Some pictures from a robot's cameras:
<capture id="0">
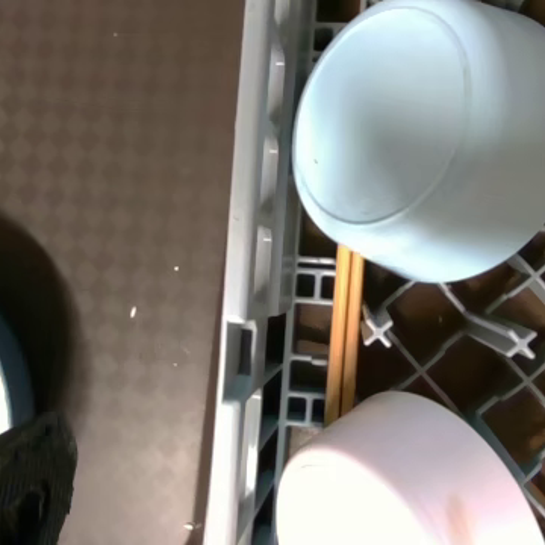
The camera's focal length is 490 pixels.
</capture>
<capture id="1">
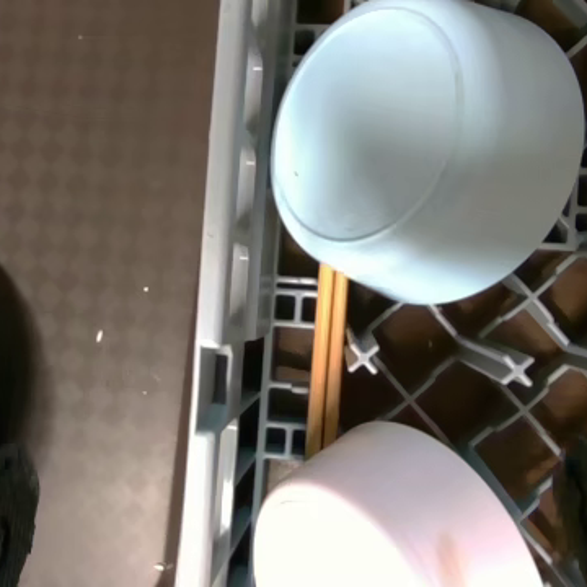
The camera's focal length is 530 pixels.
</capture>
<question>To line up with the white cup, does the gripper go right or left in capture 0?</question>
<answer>Right.</answer>
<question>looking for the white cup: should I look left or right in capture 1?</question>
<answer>Right.</answer>
